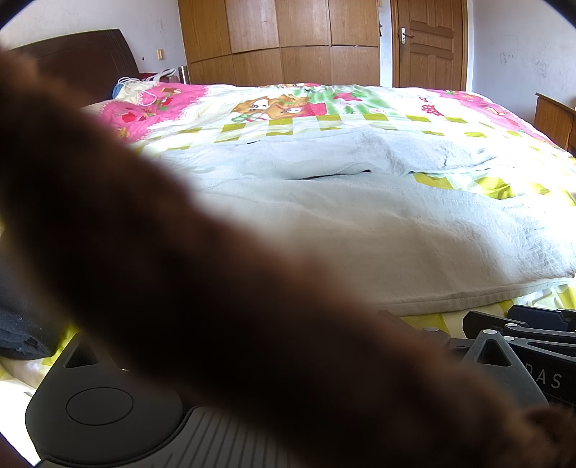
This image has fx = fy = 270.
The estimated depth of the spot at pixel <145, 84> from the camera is 104.3cm.
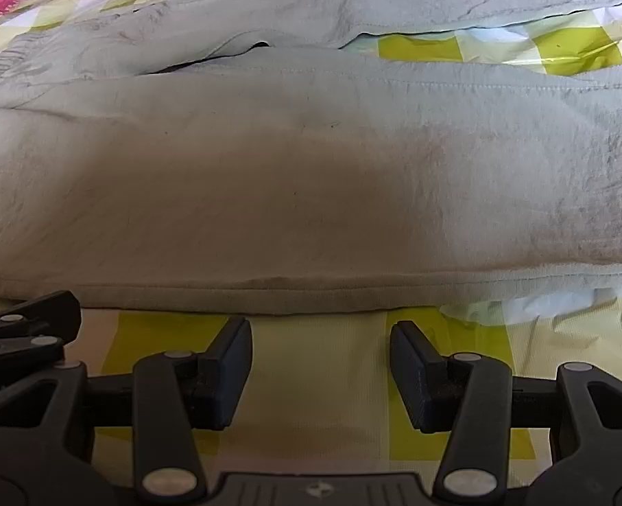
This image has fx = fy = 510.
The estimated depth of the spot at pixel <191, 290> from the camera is 20.4cm.
